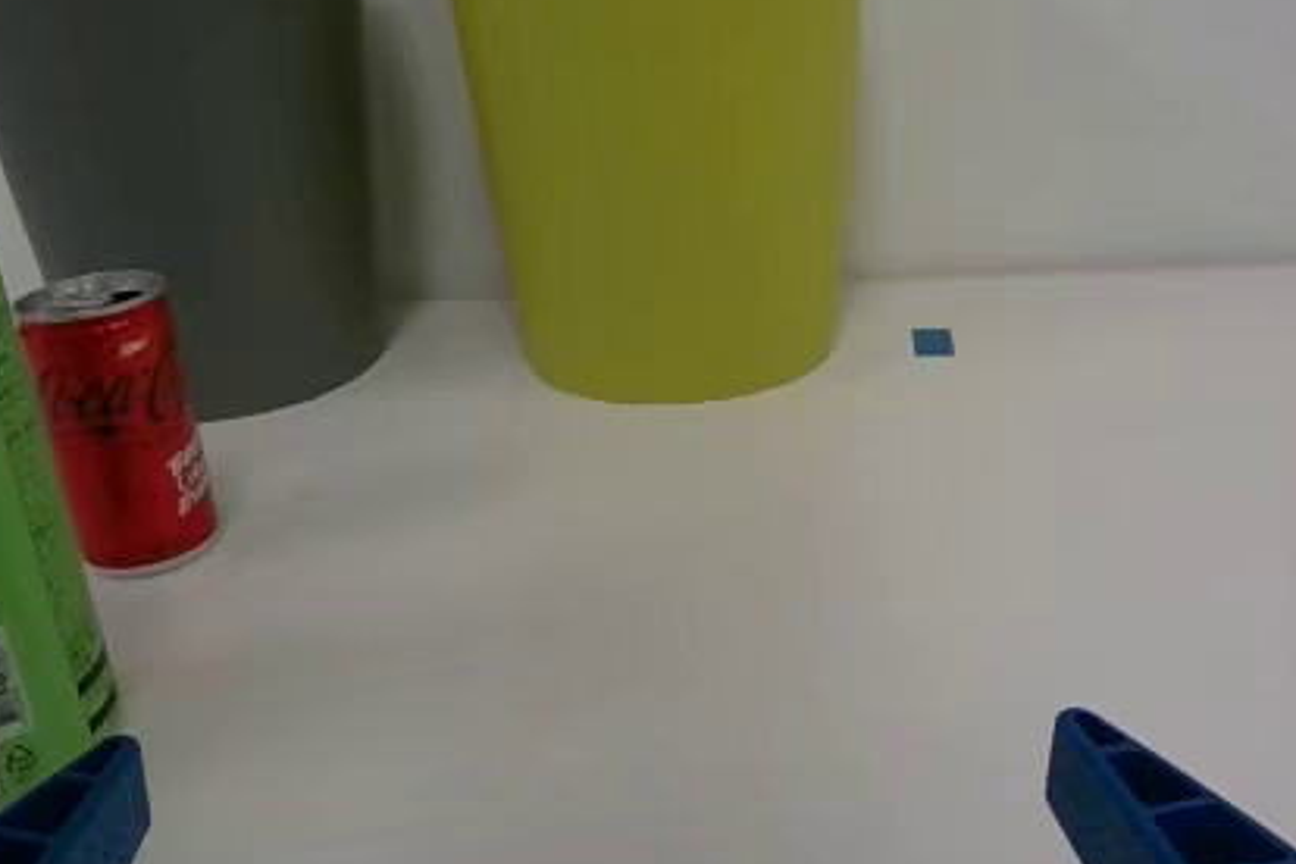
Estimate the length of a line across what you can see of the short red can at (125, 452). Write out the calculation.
Actual size: about 11.3 cm
Opposite edges: (84, 275), (153, 571)
Size in pixels = sqrt((153 - 84)^2 + (571 - 275)^2) = 304 px
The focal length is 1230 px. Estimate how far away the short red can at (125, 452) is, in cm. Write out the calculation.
Distance = focal length * actual size / size in pixels = 1230 * 11.3 / 304 = 45.7 cm
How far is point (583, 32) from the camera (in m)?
0.496
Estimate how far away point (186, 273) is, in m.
0.566
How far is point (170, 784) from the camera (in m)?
0.350
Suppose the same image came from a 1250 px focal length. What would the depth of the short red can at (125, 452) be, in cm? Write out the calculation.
Distance = focal length * actual size / size in pixels = 1250 * 11.3 / 304 = 46.5 cm
